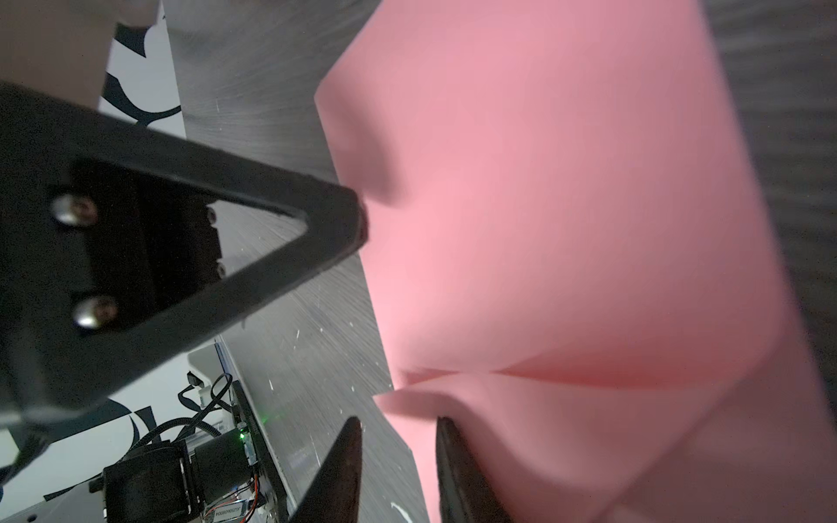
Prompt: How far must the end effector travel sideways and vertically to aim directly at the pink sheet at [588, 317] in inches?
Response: right 1.5, up 2.1

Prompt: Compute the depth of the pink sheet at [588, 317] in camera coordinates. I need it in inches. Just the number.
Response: 2.2

